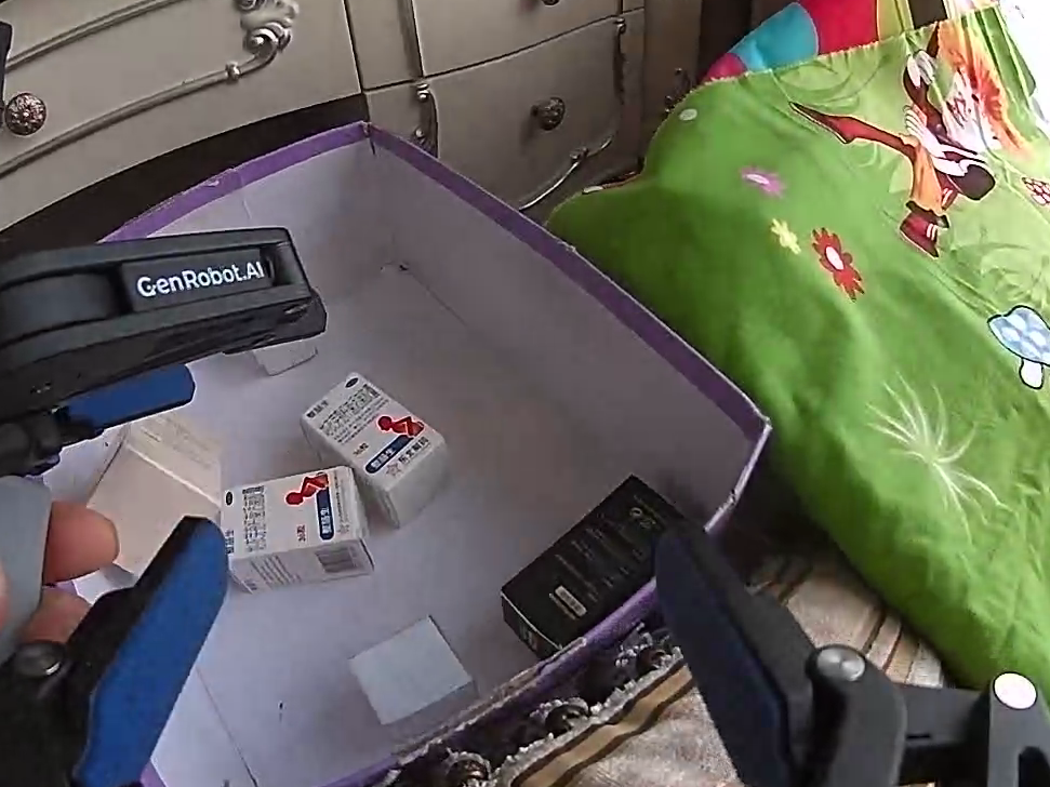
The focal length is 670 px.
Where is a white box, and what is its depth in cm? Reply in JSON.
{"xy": [357, 426], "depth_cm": 32.7}
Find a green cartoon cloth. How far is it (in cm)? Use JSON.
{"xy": [975, 348], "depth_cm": 22.5}
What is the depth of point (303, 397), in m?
0.394
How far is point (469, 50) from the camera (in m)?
0.447
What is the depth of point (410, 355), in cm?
40.8
